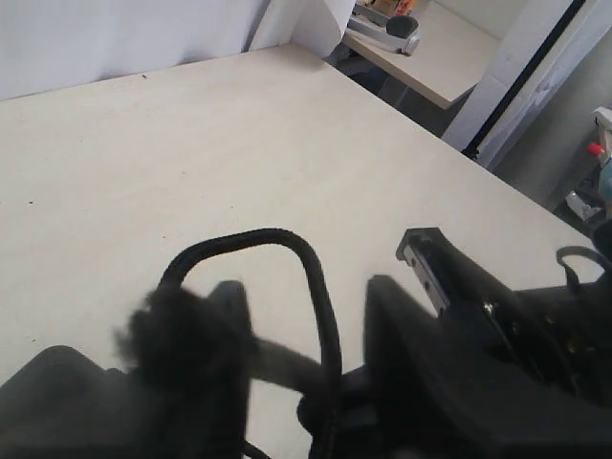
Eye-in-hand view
Prompt: What's the depth of pixel (401, 142) in this frame, in centimetres? Reply in plain English.
Response: 77.4 centimeters, roughly.

Prompt: Can you tell if pixel (147, 407) is closer to the camera than pixel (545, 188)? Reply YES or NO.
Response: YES

Prompt: Are the camera and pixel (168, 425) separated by more than 3 centimeters? Reply YES or NO.
Response: YES

Prompt: Where along the depth axis is pixel (467, 190), counting from the camera, in centimetres? Reply in plain English.
Response: The depth is 73.9 centimeters.

Prompt: is the camera less than 30 centimeters away from pixel (274, 222)
Reply YES or NO.
Response: NO

Prompt: the camera and pixel (592, 271) less than 36 centimeters apart? Reply YES or NO.
Response: NO

Prompt: How far is pixel (592, 271) away from pixel (545, 188), in centimetres? Reply in plain English.
Response: Straight line: 192.5 centimeters.

